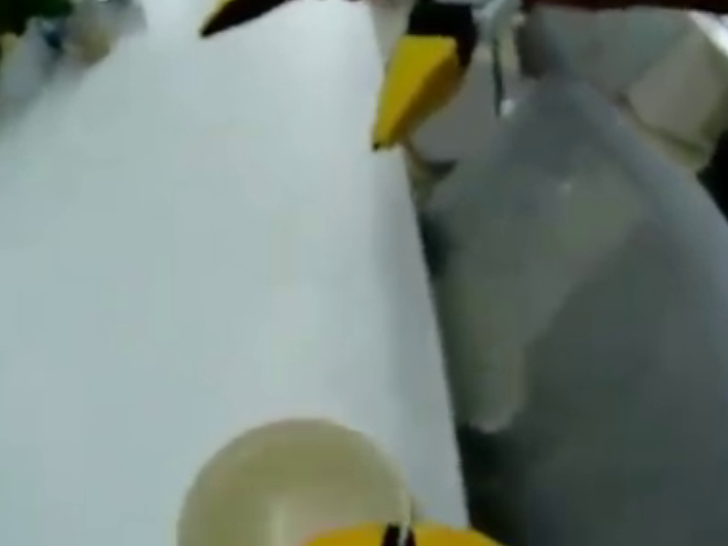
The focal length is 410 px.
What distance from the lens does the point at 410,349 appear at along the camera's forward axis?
0.25m

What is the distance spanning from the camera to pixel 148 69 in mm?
434

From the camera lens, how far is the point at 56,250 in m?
0.28

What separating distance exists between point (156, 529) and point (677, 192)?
1.130ft

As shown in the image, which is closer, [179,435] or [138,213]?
[179,435]

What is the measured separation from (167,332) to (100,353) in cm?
5.6

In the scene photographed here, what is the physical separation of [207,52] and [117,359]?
40.7 centimetres

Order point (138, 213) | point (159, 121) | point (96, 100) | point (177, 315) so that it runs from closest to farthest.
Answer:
point (177, 315)
point (138, 213)
point (159, 121)
point (96, 100)

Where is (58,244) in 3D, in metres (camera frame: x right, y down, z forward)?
(-0.269, -0.040, 0.286)

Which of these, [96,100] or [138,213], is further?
[96,100]

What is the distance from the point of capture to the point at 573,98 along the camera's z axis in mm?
203

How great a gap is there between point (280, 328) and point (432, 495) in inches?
5.43

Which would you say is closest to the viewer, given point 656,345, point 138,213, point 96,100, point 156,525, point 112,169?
point 656,345

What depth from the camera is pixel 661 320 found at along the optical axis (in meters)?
0.16

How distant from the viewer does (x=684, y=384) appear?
14.2 cm

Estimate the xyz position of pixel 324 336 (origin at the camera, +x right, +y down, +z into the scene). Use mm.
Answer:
(-25, 39, 252)

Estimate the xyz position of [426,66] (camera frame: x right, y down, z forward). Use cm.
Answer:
(2.1, -7.7, 13.5)

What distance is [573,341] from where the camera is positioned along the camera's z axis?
20.5 centimetres

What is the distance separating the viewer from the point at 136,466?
0.20 meters

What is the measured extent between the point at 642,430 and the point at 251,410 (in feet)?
0.71

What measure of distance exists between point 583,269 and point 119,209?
13.82 inches

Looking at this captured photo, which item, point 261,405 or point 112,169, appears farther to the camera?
point 112,169

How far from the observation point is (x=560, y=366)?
209 millimetres
